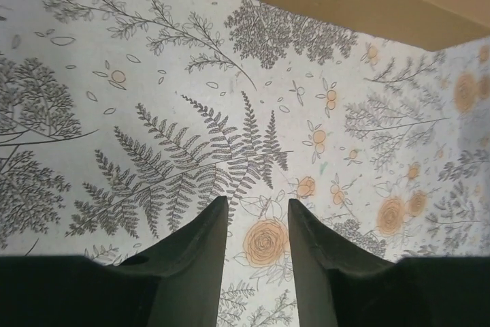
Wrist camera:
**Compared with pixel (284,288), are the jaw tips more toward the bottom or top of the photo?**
top

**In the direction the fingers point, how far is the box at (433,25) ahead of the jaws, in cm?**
16.2 cm

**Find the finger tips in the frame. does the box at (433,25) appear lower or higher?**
higher

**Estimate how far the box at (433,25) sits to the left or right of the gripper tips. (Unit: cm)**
right: 14.3 cm

